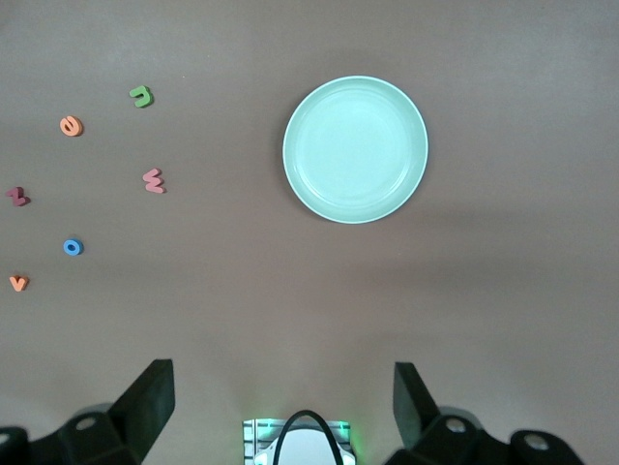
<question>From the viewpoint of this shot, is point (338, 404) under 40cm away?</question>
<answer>no</answer>
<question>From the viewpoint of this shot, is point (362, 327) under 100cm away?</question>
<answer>yes</answer>
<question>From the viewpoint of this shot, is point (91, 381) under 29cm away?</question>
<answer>no</answer>
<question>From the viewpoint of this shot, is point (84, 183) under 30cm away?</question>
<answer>no</answer>
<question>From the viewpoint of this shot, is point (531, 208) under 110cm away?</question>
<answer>yes</answer>
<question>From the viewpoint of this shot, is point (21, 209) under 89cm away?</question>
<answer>yes</answer>
